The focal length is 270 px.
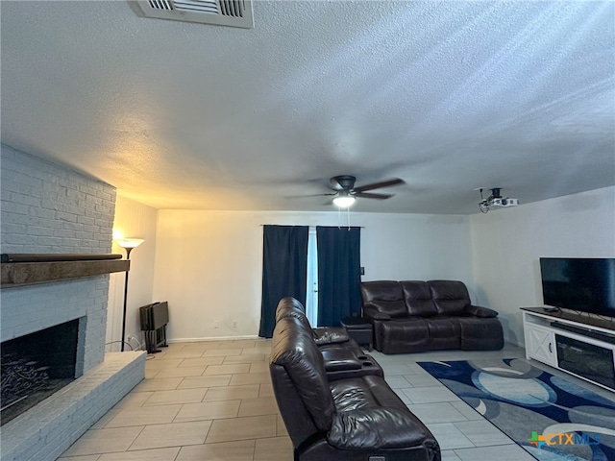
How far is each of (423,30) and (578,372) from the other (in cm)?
428

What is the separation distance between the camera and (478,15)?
91cm

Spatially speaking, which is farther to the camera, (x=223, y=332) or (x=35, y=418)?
(x=223, y=332)

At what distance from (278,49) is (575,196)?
15.1ft

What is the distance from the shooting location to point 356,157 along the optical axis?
7.30 feet

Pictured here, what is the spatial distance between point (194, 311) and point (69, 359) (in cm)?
221

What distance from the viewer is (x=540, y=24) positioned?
938 mm

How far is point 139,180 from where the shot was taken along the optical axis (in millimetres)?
2871

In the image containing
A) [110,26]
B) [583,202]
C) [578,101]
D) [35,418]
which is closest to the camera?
[110,26]

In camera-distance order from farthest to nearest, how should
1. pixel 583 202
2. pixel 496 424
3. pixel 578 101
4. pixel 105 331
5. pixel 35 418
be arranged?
1. pixel 583 202
2. pixel 105 331
3. pixel 496 424
4. pixel 35 418
5. pixel 578 101

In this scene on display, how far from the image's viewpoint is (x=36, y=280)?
6.41 ft

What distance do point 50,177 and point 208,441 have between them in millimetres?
2611

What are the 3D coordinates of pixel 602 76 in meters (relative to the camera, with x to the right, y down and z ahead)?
(1.34, -0.70, 1.21)

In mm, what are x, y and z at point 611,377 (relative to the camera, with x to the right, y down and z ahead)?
(3237, 1570, 2838)

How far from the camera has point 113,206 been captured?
3148 millimetres

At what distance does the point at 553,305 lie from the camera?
149 inches

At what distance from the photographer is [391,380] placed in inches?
127

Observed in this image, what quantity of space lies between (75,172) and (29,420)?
2045mm

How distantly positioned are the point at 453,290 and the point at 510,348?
117 cm

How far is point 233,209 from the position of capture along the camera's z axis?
4879 mm

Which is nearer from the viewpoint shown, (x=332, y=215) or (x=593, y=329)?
(x=593, y=329)

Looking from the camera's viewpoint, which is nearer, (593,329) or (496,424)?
(496,424)

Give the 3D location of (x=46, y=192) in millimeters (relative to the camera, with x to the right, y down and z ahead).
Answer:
(-2234, -325, 2283)
